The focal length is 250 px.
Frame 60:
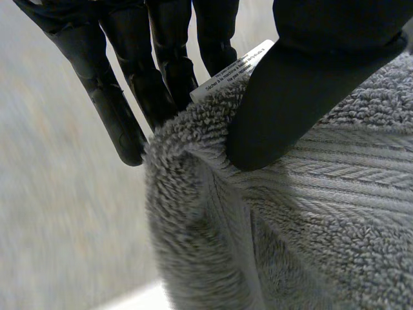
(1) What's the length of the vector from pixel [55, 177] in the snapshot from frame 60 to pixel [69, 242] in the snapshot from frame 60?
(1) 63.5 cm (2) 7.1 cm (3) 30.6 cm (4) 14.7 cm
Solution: 4
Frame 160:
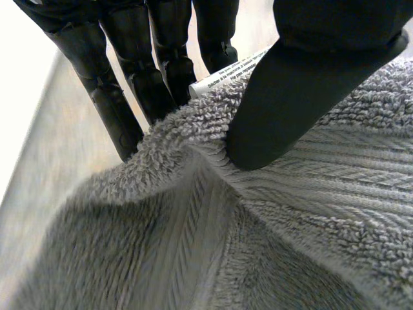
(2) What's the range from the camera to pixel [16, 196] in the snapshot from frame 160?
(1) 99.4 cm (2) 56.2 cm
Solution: 2
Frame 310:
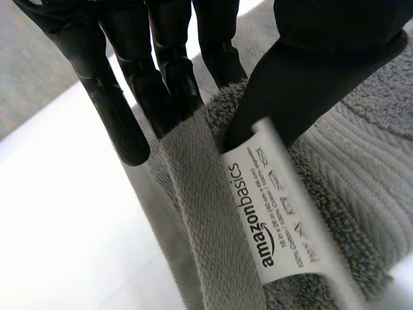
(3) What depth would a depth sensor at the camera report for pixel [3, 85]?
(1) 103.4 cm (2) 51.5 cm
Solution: 2
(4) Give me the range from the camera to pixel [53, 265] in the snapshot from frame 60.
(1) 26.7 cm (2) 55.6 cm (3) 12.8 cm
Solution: 2
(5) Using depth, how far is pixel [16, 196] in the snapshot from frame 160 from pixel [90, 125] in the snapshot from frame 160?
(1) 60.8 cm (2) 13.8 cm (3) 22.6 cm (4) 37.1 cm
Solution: 3
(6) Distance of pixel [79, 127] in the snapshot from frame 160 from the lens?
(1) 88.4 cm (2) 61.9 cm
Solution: 2
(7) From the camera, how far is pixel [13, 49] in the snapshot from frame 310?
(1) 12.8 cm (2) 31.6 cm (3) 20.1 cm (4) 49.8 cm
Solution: 4
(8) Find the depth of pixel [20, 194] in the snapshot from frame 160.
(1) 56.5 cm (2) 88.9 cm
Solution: 1
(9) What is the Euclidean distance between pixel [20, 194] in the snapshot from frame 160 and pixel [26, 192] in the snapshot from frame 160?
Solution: 1.3 cm
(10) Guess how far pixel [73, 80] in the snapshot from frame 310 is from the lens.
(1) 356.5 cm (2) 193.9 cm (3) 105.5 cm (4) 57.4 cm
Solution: 4
